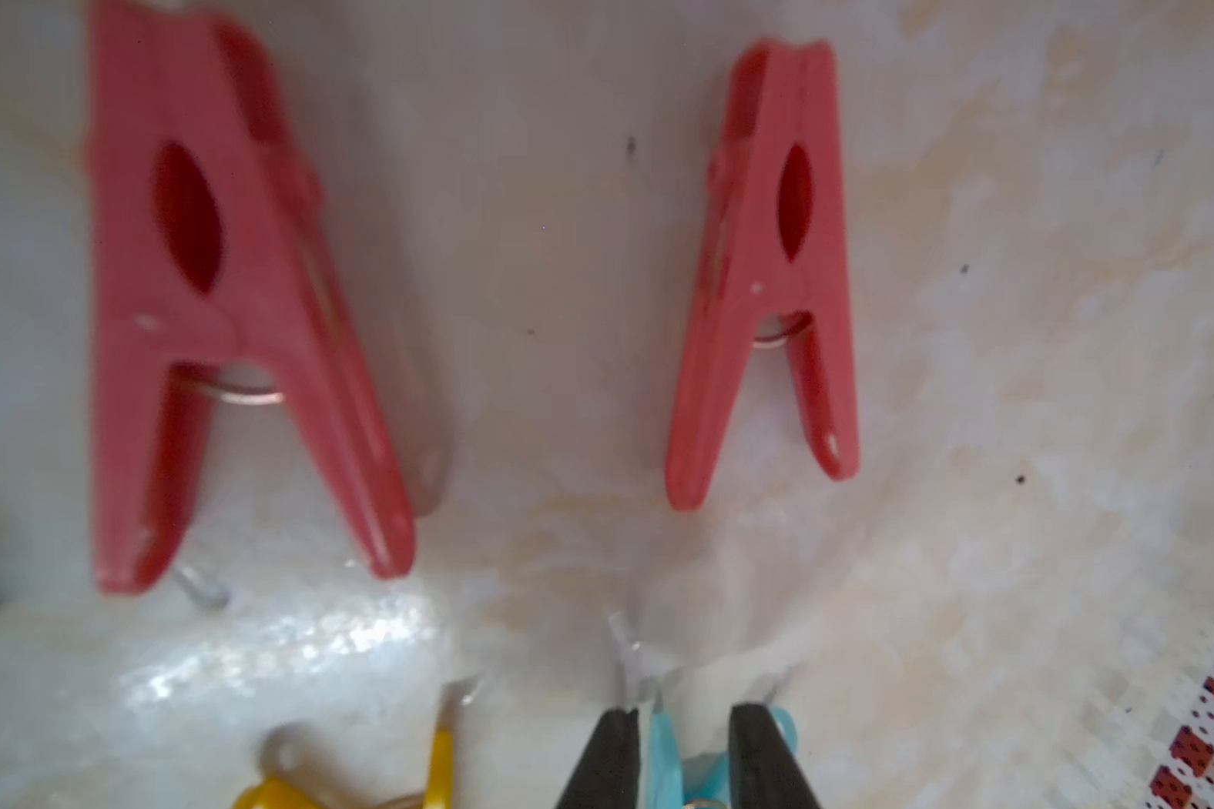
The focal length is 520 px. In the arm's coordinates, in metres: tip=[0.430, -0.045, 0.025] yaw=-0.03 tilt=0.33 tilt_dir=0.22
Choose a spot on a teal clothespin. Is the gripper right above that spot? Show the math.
Teal clothespin: pixel (662, 768)
Where the gripper would land: (666, 714)
Offset right in the image: about -0.002 m
Offset up in the image: about -0.008 m
Image right, in the arm's axes = (cos(yaw), sin(yaw)) = (cos(-0.03), sin(-0.03)) = (1.000, -0.030)
Image up, in the arm's axes = (-sin(yaw), cos(yaw)) = (0.030, 1.000)
Move = offset right * image right + offset up * image up = -0.002 * (1.000, -0.030) + (-0.008) * (0.030, 1.000) = (-0.002, -0.008) m
New position = tip + move = (0.430, -0.045) + (-0.002, -0.008) = (0.428, -0.053) m
Length of the move = sqrt((-0.002)^2 + (-0.008)^2) = 0.008 m
Lined up (within 0.02 m)? 0.008 < 0.02, so yes
